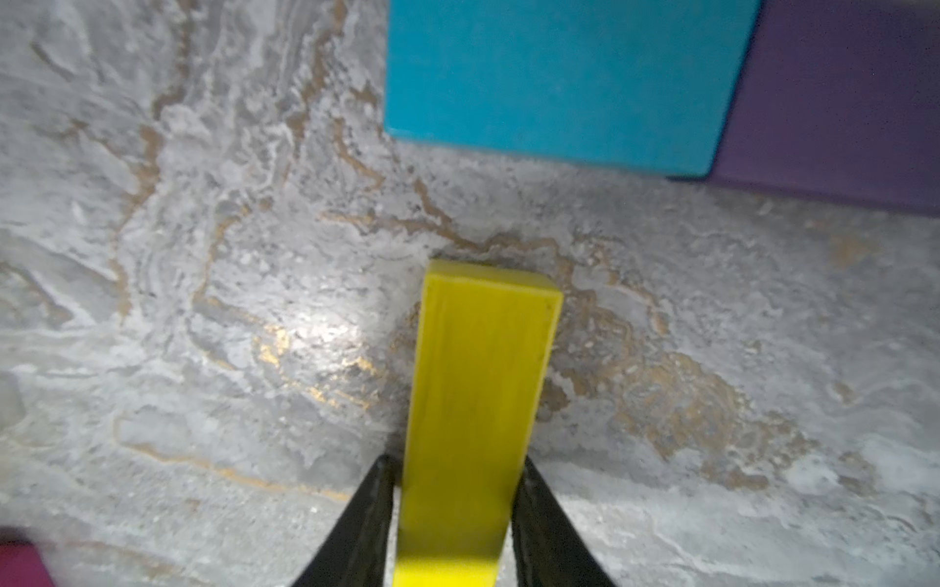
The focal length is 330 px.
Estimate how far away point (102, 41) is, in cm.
6.8
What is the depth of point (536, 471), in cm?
8.5
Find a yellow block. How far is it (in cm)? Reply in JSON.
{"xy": [491, 310], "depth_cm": 6.9}
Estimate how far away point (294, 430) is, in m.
0.10
